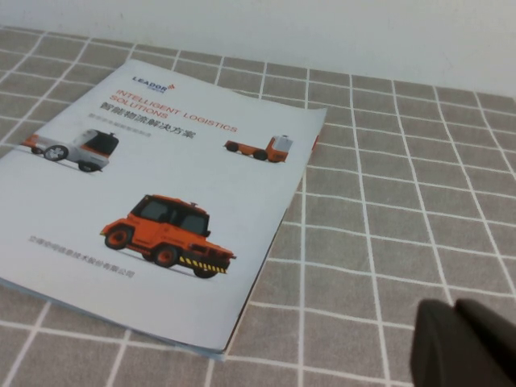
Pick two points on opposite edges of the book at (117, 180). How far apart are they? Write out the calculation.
Real size ≈ 21.4 cm
Edges: (17, 145), (275, 235)
Size in pixels = √((275 − 17)² + (235 − 145)²) = 273 px
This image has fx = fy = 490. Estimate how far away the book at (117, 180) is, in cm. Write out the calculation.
Depth = focal length × real size ÷ size in pixels = 490 × 21.4 ÷ 273 = 38.4 cm
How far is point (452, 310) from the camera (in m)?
0.11
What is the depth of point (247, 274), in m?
0.32
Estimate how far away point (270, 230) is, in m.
0.35
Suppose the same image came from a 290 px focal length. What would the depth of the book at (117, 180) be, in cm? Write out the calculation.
Depth = focal length × real size ÷ size in pixels = 290 × 21.4 ÷ 273 = 22.7 cm
